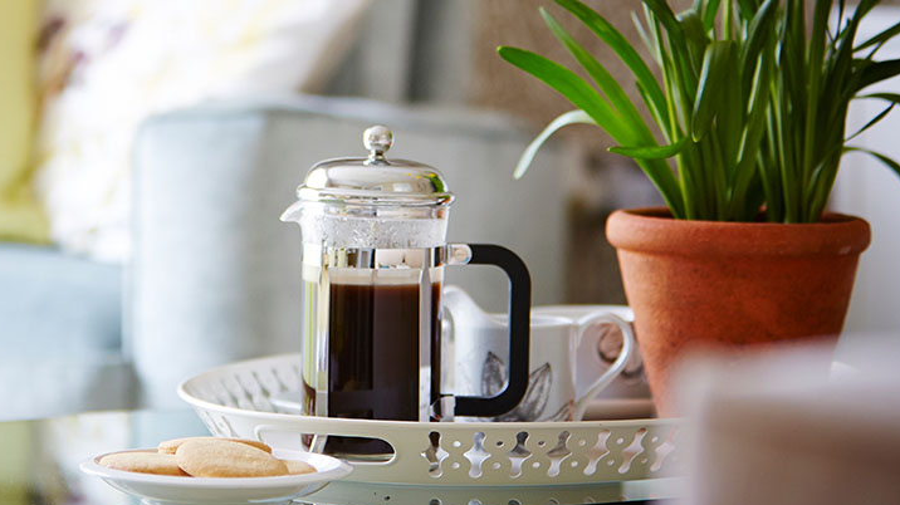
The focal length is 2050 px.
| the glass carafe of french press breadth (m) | 0.16 |
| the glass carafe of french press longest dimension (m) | 0.22 |
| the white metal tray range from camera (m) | 1.38 |
